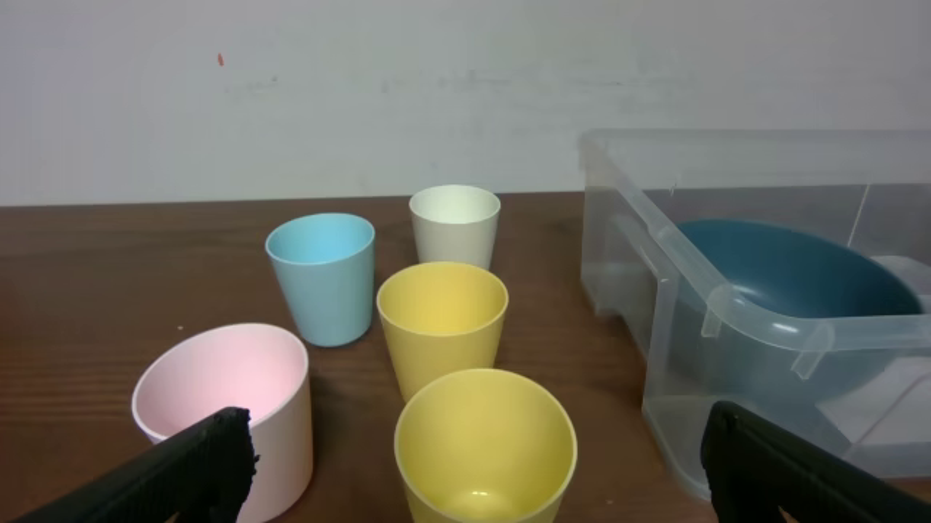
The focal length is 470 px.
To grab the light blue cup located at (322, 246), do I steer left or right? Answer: left
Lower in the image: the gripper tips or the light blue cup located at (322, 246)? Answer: the gripper tips
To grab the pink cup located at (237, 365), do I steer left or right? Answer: left
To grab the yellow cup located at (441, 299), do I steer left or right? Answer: left
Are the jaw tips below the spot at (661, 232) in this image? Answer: yes
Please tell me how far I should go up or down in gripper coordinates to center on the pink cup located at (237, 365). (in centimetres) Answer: down: 9.2 cm
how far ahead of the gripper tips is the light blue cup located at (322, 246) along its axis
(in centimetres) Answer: 26.2 cm
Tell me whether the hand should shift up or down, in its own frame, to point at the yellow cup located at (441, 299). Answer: down
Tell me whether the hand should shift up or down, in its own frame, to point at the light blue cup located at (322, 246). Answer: down
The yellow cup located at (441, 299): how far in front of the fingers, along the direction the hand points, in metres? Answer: 0.203 m
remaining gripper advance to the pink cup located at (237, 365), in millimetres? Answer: 136 mm
